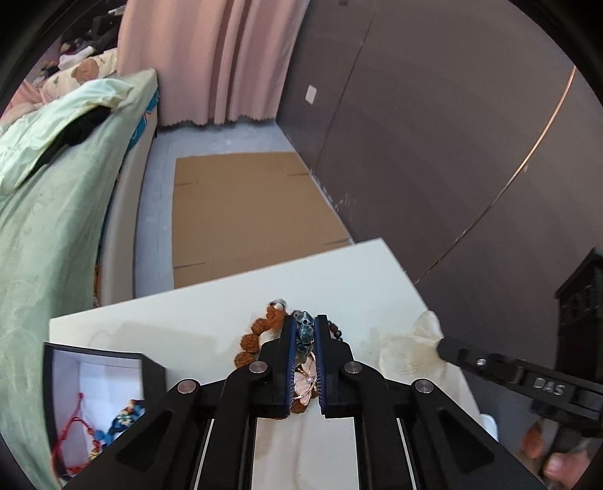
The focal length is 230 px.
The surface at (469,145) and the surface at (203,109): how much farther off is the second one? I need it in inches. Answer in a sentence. How much farther the surface at (203,109) is than the surface at (469,145) from the camera: 26.1 inches.
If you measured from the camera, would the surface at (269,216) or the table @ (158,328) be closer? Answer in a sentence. Out of the surface at (269,216) and the table @ (158,328), closest to the camera is the table @ (158,328).
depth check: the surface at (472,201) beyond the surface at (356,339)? yes
